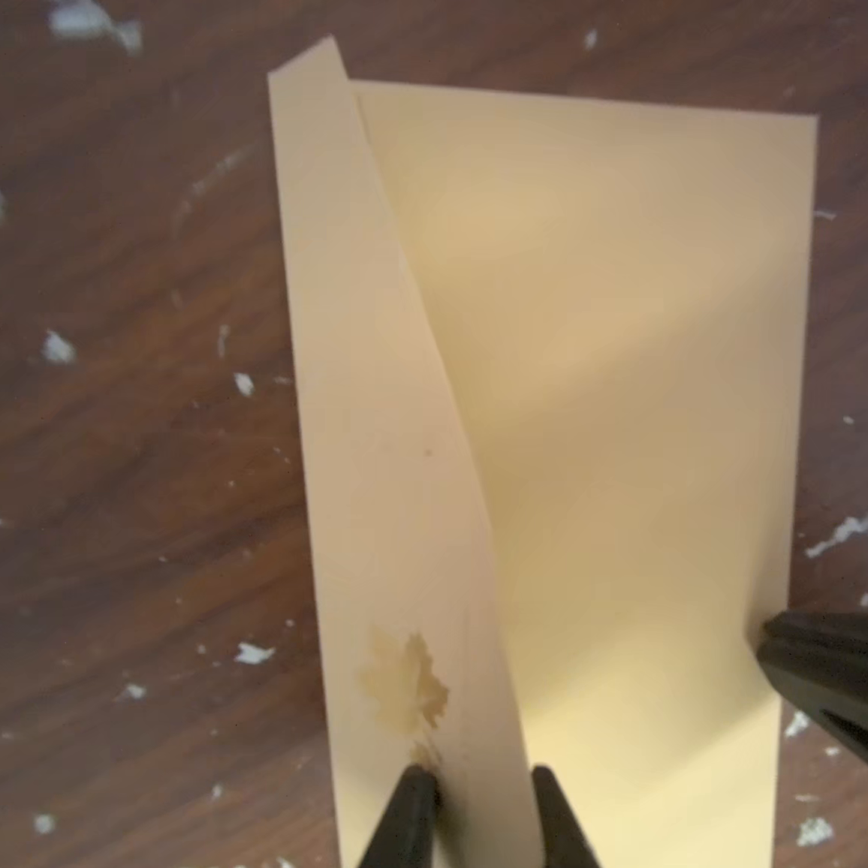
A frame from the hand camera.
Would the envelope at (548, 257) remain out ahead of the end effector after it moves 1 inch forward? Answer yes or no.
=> yes
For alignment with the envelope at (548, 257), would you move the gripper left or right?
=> right
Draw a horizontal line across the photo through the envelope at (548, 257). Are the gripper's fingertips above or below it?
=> below
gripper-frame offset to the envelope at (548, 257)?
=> right 1.6 cm, up 7.8 cm, forward 4.4 cm
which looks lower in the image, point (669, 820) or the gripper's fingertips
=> point (669, 820)
